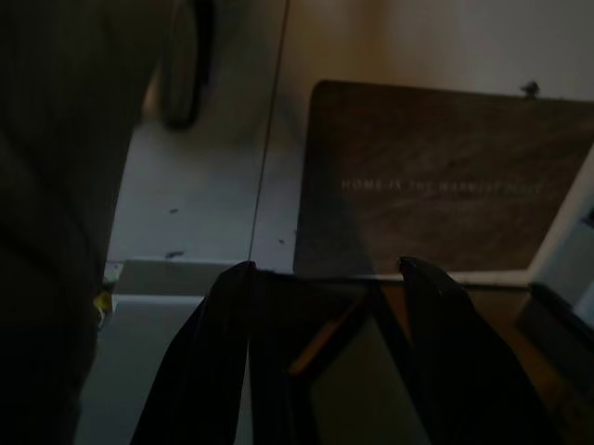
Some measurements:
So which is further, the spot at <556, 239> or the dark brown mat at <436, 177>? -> spot at <556, 239>
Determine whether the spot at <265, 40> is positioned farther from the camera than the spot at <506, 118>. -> nope
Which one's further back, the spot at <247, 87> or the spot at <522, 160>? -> spot at <522, 160>
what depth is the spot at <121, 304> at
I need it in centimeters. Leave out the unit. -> 60.9
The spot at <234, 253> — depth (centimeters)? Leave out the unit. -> 69.3
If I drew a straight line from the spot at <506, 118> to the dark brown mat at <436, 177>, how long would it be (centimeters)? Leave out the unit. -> 14.7
